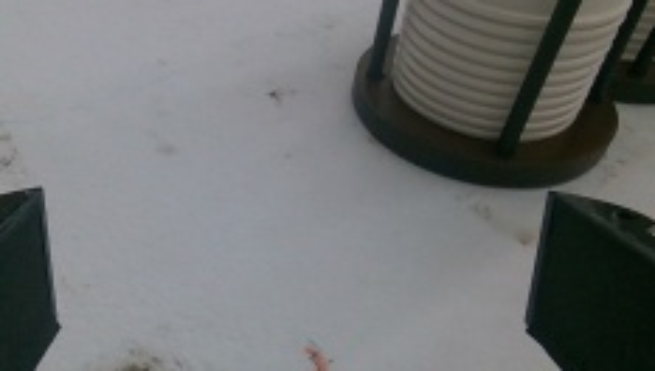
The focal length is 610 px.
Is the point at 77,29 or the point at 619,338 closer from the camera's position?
the point at 619,338

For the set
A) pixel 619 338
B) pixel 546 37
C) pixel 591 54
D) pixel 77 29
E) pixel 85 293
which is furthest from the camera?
pixel 77 29

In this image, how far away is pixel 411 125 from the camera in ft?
0.81

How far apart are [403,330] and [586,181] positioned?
11.2 cm

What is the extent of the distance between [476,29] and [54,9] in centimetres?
21.8

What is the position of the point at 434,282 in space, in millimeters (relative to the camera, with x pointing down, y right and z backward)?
(31, 33, -200)

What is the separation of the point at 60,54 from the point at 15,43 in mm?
26

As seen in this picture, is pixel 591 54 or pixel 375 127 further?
pixel 375 127

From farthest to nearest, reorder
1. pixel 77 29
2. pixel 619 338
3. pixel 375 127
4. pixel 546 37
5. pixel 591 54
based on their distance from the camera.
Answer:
pixel 77 29
pixel 375 127
pixel 591 54
pixel 546 37
pixel 619 338

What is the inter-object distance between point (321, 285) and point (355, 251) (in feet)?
0.06

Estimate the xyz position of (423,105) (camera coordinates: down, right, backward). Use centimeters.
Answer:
(-3.1, 3.6, -24.8)

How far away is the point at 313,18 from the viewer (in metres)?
0.33

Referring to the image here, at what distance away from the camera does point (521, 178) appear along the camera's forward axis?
0.781 ft

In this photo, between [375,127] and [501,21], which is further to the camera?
[375,127]

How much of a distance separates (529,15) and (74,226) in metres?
0.17

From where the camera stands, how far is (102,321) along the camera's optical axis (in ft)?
0.55

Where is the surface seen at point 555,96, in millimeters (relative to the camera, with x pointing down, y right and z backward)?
(-31, 80, -234)

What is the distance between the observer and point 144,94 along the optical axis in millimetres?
261

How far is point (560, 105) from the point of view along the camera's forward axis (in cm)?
24.0

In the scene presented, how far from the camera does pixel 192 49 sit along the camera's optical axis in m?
0.29

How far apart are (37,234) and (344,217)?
5.33 inches

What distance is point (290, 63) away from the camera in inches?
11.60

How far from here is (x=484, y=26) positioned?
219 millimetres
